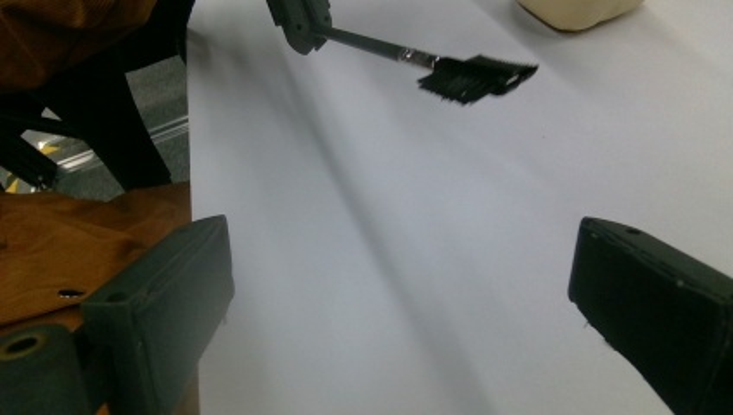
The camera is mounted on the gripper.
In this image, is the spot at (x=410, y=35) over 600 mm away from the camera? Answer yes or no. No.
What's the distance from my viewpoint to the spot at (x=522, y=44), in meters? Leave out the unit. 0.292
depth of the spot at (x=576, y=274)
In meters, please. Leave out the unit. 0.093
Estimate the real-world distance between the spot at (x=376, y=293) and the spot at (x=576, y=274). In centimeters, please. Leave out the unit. 12.3
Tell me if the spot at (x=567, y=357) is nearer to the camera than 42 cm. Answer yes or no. Yes.
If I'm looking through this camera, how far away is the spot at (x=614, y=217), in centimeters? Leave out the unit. 20.4
